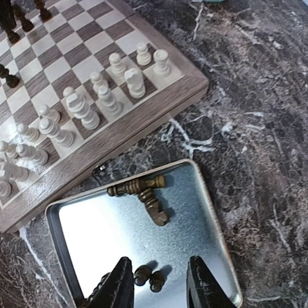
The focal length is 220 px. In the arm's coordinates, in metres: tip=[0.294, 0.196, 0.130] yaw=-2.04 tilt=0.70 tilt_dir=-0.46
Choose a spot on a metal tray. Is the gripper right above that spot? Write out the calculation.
Metal tray: pixel (89, 232)
Going straight down, the gripper lands at: (162, 236)
Gap right in the image ≈ -0.077 m
Gap up in the image ≈ 0.002 m
Image right, in the arm's axes = (cos(yaw), sin(yaw)) = (cos(-2.04), sin(-2.04)) = (-0.452, -0.892)
Image up, in the arm's axes = (-sin(yaw), cos(yaw)) = (0.892, -0.452)
Move = gap right · image right + gap up · image up = -0.077 · (-0.452, -0.892) + 0.002 · (0.892, -0.452) = (0.037, 0.068) m
New position = tip + move = (0.294, 0.196) + (0.037, 0.068) = (0.331, 0.264) m
Distance to move = √(0.037² + 0.068²) = 0.077 m
Lined up (within 0.02 m)? 0.077 ≥ 0.02, so no
